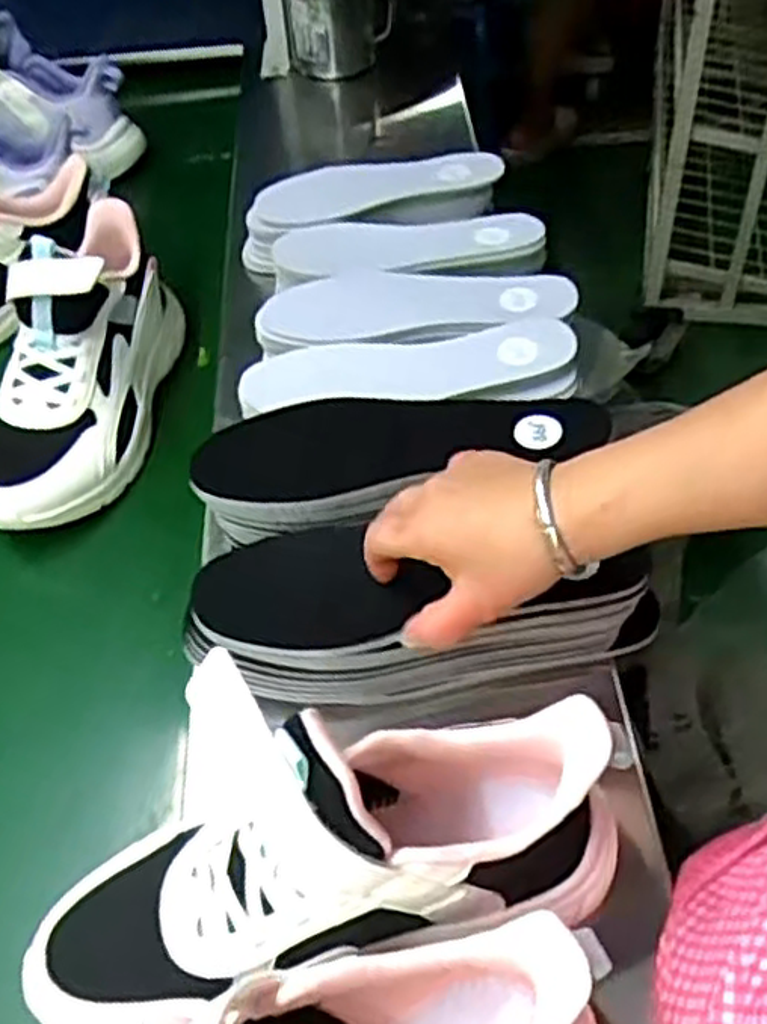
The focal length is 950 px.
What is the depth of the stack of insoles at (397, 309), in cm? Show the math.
Opposite edges: (254, 319), (578, 291)
Real span ≈ 23.7 cm
Span in pixels = √((578 − 254)² + (319 − 291)²) = 325 px
Distance from the camera = focal length × real span ÷ span in pixels = 950 × 23.7 ÷ 325 = 69.3 cm
